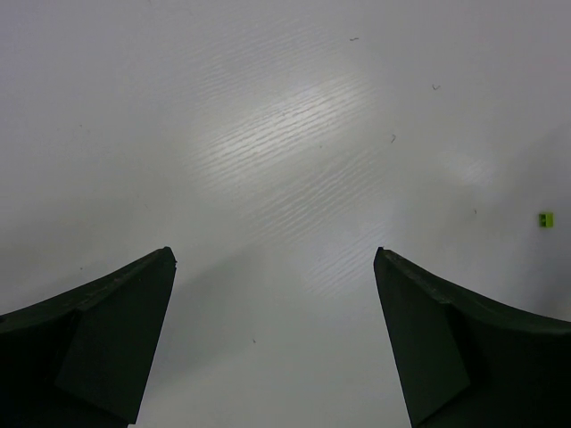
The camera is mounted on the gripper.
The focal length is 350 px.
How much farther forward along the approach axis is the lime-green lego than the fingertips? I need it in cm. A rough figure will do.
15 centimetres.
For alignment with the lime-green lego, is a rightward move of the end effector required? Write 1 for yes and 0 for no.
1
